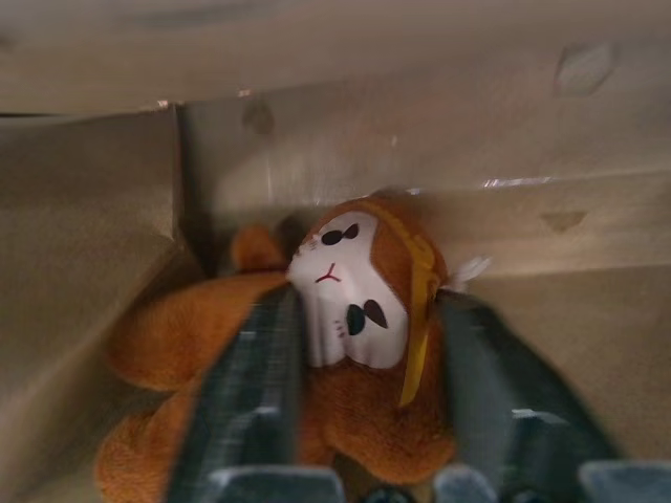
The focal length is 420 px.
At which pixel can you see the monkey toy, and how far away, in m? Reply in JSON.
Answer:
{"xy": [346, 345], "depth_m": 0.097}

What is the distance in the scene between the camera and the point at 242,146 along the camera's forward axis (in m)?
0.164

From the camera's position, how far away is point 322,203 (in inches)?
6.58

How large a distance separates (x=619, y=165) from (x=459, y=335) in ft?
0.361

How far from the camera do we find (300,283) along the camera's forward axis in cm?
10.3

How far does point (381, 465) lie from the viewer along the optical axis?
0.086 m

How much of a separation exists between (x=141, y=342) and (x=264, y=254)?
4.3 centimetres

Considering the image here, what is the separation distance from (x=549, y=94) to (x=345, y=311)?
109 mm

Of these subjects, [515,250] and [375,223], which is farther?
[515,250]

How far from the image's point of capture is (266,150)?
0.538 ft

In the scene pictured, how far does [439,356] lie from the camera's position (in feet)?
0.315

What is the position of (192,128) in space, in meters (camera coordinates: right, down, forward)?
(-0.055, -0.049, 0.163)

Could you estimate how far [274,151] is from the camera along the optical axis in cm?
16.4

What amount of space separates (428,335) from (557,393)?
3.3cm

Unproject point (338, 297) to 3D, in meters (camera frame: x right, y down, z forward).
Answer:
(0.002, 0.011, 0.098)

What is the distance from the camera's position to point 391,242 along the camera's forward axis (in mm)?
102

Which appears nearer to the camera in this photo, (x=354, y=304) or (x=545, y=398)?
(x=545, y=398)

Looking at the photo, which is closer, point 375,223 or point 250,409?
point 250,409
